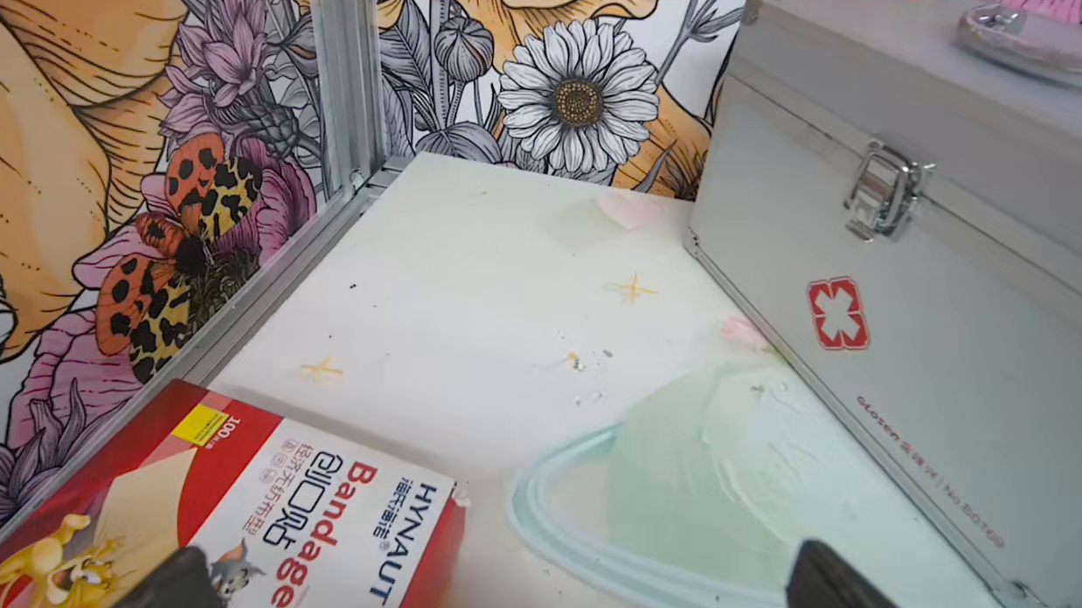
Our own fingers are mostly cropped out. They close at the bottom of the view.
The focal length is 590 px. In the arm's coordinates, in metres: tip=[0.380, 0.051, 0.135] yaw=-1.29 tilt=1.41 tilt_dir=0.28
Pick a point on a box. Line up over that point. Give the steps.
Box: pixel (276, 539)
Going straight down, the gripper lands: below the image
Gap right in the image ≈ -0.072 m
Gap up in the image ≈ 0.057 m
Image right, in the arm's axes = (cos(yaw), sin(yaw)) = (cos(-1.29), sin(-1.29)) = (0.277, -0.961)
Image up, in the arm's axes = (-sin(yaw), cos(yaw)) = (0.961, 0.277)
Move = gap right · image right + gap up · image up = -0.072 · (0.277, -0.961) + 0.057 · (0.961, 0.277) = (0.035, 0.085) m
Goal = tip + move = (0.380, 0.051) + (0.035, 0.085) = (0.415, 0.136) m
Length of the move = √(0.035² + 0.085²) = 0.092 m
Lined up already (within 0.02 m)? 0.092 ≥ 0.02, so no
